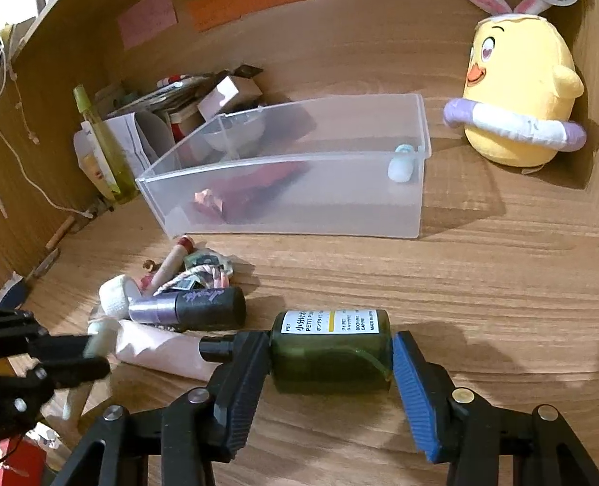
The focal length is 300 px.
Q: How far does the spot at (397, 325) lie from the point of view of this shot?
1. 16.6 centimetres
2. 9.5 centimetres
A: 1
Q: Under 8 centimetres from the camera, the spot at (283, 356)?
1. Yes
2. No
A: 2
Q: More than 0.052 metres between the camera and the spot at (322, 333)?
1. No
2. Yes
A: 2
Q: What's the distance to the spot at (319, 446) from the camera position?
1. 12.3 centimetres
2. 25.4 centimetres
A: 1
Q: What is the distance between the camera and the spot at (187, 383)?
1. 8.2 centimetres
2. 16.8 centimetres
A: 2
